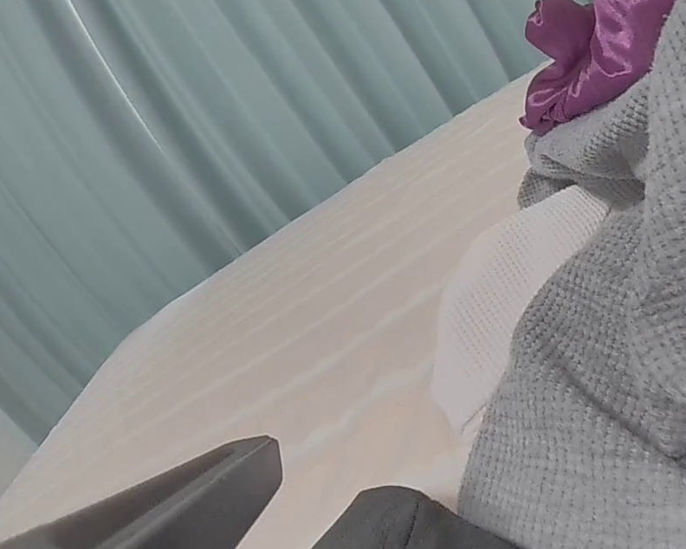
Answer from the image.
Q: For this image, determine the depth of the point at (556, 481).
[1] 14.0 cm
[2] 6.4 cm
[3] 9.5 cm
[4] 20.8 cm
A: [3]
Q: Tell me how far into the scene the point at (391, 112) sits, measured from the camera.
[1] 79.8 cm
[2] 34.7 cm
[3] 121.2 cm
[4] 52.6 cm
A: [3]
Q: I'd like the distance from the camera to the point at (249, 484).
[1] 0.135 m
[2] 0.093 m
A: [2]
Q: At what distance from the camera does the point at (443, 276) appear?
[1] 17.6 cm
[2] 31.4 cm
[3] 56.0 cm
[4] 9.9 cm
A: [2]
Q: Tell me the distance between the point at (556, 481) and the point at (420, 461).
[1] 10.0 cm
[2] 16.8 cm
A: [1]
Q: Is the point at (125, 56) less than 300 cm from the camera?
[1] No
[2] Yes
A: [2]
